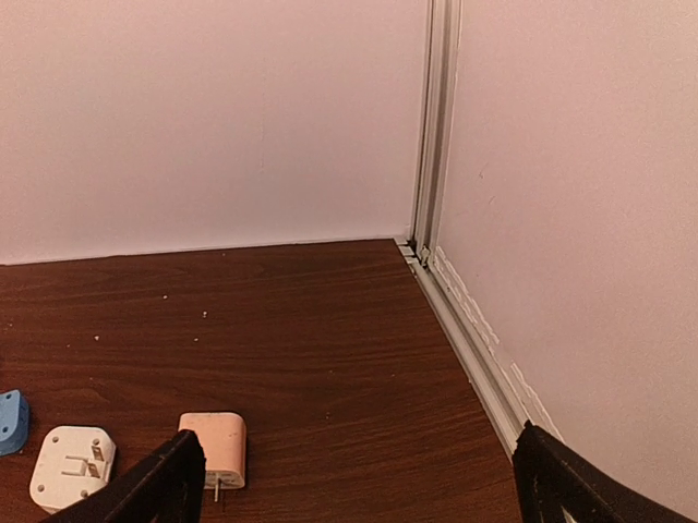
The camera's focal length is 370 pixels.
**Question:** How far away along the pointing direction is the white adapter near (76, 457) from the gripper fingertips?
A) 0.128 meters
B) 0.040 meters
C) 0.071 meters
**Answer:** B

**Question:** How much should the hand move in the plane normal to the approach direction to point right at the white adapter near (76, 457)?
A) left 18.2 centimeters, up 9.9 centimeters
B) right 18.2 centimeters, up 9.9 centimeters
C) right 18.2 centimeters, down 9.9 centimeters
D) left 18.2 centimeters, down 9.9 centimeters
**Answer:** D

